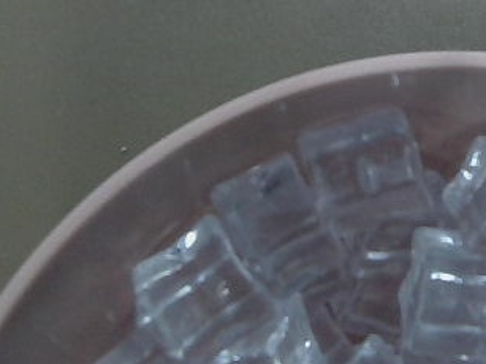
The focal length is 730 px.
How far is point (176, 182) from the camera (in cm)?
14.7
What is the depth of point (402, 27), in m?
0.25
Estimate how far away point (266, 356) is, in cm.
16.6
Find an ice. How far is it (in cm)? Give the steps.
Location: (200, 299)
Endpoints: (163, 251), (229, 344)
Size in pixels = sqrt((229 - 163)^2 + (344 - 251)^2) = 114 px
Actual size ≈ 2.7 cm
Depth = focal length * actual size / size in pixels = 730 * 2.7 / 114 = 17.3 cm
